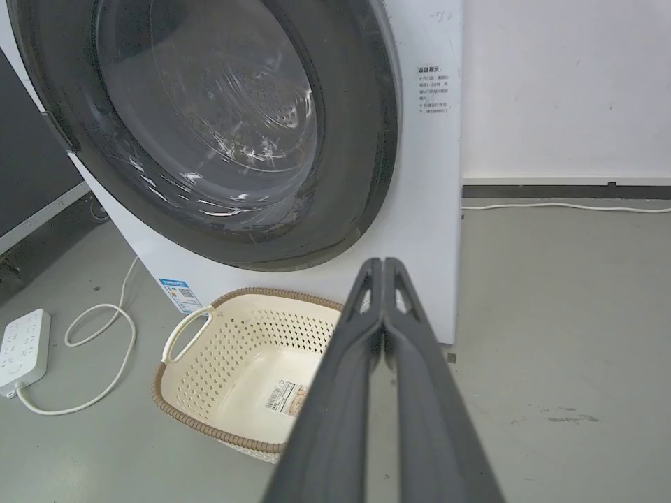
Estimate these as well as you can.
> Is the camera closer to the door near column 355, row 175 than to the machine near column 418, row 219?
yes
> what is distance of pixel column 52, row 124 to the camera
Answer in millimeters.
490 mm
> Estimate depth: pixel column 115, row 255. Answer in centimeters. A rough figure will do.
115 cm
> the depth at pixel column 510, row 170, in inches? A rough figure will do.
35 in
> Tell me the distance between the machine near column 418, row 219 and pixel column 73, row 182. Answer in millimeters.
1229 mm
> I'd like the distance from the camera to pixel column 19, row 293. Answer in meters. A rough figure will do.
1.10 m
